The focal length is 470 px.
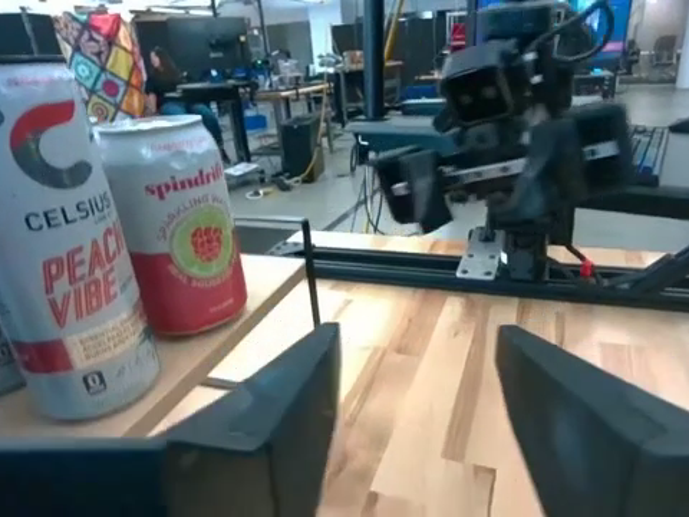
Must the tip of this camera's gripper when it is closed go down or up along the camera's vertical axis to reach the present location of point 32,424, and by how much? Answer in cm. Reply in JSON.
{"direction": "down", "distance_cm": 5.9}

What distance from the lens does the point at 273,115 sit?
16.316 feet

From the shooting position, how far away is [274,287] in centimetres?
34.3

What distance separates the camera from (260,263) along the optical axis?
0.384m

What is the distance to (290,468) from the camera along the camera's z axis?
67mm

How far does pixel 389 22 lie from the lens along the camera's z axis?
1.076 meters

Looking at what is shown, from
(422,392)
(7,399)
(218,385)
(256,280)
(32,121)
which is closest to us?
(32,121)

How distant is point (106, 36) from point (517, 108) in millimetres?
5959

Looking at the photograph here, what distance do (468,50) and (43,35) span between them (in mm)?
5454

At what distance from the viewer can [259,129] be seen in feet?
16.152

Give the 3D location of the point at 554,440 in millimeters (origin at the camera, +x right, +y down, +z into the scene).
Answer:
(36, 31, 76)

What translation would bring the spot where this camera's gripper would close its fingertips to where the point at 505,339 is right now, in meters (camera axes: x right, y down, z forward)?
(0.017, -0.003, -0.011)

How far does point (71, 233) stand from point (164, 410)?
0.328 ft

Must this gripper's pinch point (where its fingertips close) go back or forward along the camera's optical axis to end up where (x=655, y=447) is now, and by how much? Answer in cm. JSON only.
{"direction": "back", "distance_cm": 5.5}

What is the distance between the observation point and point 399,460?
36.7 cm

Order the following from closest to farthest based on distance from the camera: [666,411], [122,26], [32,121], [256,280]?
[666,411], [32,121], [256,280], [122,26]

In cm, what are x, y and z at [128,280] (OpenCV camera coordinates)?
(-10.1, 1.1, 22.5)

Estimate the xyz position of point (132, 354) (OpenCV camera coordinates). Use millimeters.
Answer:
(-100, 46, 227)

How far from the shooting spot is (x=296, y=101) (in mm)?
4891

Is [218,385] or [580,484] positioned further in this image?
[218,385]

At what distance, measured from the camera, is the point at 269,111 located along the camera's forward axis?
4971mm

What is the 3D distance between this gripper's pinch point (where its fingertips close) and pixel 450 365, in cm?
38.2

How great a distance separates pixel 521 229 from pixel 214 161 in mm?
415

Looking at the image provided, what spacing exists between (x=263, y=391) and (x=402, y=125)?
1033 mm

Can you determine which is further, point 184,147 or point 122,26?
point 122,26

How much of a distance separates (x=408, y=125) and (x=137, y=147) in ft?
2.845

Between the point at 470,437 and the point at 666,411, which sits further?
the point at 470,437
